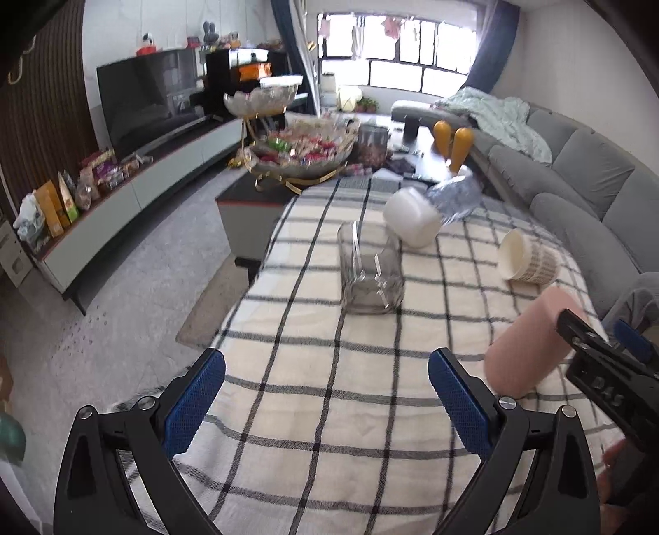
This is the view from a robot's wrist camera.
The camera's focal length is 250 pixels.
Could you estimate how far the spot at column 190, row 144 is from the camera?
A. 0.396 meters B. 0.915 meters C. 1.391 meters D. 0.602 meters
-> C
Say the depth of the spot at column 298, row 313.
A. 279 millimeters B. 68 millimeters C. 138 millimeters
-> A
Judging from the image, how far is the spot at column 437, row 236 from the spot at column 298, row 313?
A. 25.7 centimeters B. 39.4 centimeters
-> A
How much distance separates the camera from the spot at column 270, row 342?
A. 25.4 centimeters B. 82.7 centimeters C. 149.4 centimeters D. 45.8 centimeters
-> A
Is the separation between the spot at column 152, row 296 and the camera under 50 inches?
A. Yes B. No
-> A
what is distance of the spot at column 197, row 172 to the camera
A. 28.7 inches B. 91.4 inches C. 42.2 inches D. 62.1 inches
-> D
